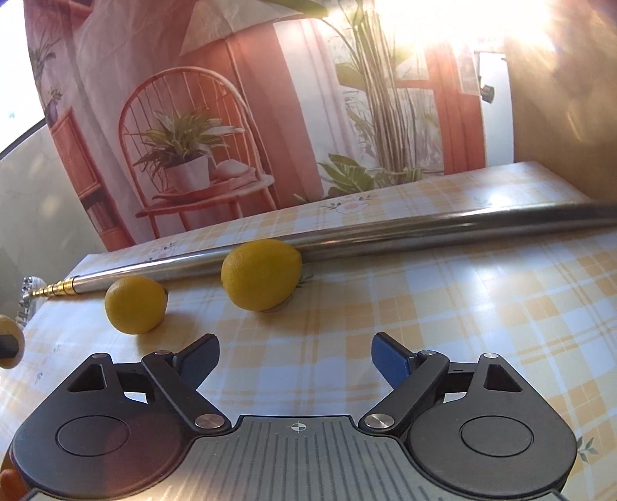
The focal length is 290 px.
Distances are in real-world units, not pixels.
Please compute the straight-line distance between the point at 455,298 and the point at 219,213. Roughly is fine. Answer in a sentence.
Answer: The estimated distance from the point at 219,213 to the point at 455,298 is 67 centimeters.
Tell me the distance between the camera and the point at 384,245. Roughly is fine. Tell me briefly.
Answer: The point at 384,245 is at a depth of 23 centimeters.
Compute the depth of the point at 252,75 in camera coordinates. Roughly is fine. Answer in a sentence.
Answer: The z-distance from the camera to the point at 252,75 is 51 centimeters.
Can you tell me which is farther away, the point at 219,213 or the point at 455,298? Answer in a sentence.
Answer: Out of the point at 219,213 and the point at 455,298, the one further from the camera is the point at 219,213.
